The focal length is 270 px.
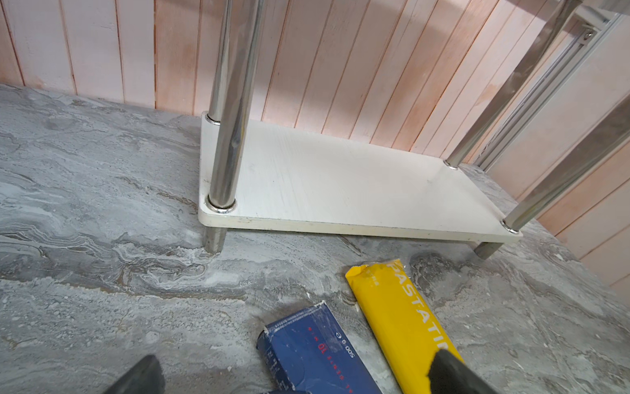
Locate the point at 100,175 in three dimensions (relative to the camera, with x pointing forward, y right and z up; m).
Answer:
(0.318, -0.263, 0.024)

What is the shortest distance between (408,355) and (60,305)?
318 mm

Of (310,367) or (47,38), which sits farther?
(47,38)

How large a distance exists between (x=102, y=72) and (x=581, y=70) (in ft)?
3.382

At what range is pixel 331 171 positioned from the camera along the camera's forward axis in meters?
0.390

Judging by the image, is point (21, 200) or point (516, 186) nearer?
point (21, 200)

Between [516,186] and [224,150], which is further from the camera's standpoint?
[516,186]

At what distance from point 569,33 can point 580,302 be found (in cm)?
58.4

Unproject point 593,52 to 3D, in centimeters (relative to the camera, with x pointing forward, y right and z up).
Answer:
(70.7, 64.6, 31.3)

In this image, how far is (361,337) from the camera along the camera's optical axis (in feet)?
0.970

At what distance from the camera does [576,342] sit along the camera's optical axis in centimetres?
42.6

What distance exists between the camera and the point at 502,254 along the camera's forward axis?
533 millimetres

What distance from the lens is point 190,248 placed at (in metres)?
0.294

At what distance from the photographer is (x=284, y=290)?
301 mm

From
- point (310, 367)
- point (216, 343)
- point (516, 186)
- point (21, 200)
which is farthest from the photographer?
point (516, 186)

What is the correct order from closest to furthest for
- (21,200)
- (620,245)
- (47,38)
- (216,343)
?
(216,343) → (21,200) → (47,38) → (620,245)

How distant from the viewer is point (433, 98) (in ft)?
2.313

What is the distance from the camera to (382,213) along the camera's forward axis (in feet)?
1.192

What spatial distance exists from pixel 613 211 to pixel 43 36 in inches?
44.34

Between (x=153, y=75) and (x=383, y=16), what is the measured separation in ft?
1.426

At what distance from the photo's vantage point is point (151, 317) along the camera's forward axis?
229 millimetres

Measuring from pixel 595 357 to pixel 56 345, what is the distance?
655 millimetres

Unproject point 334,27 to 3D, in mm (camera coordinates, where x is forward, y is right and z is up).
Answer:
(529, 35, 292)
